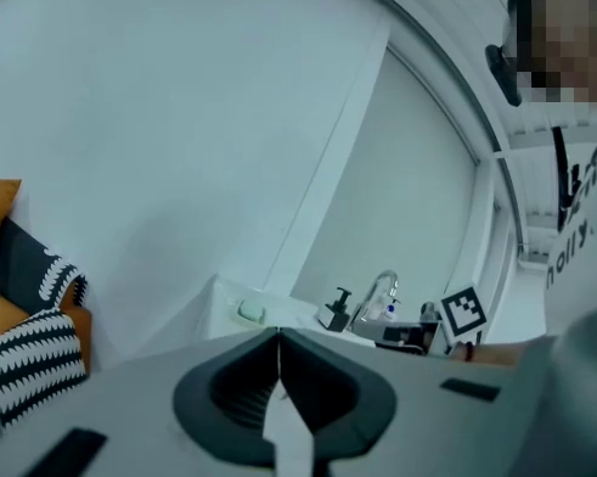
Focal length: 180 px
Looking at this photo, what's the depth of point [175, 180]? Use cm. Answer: About 43.1 cm.
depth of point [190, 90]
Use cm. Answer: About 40.8 cm.
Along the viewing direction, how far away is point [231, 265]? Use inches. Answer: About 20.2 in.
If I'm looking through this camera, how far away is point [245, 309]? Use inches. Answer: About 16.5 in.
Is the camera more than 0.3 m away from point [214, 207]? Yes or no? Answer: Yes.
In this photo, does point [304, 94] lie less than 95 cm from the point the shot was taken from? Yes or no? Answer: Yes.
